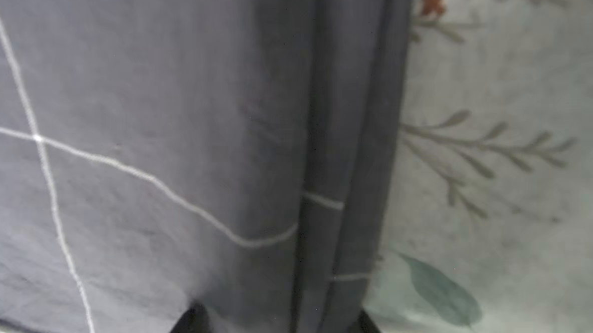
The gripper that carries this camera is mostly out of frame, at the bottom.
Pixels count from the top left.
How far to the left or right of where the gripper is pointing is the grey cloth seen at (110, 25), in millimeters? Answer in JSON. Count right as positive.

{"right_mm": -31}

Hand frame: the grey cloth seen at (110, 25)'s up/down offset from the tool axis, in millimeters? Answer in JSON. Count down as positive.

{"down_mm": -77}

